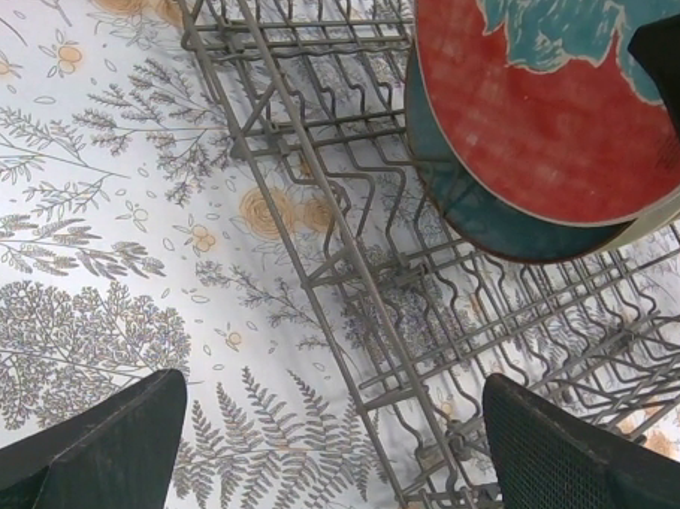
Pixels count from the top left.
Q1. If air were blown at the dark teal plate at 490,224 from the outside inward toward the photo's middle, which way would the dark teal plate at 490,224 be pushed, left or right? Answer in JSON.
A1. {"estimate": "left"}

Q2. If you were aiming the camera, would you swing it right or left to put the dotted pink-red plate at 547,109 dead centre? Answer in JSON.
A2. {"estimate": "right"}

Q3. Suppose the dark teal plate at 490,224 gets flicked horizontally so it crosses the whole picture before leaving. Does it go right or left? Answer in JSON.
A3. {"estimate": "left"}

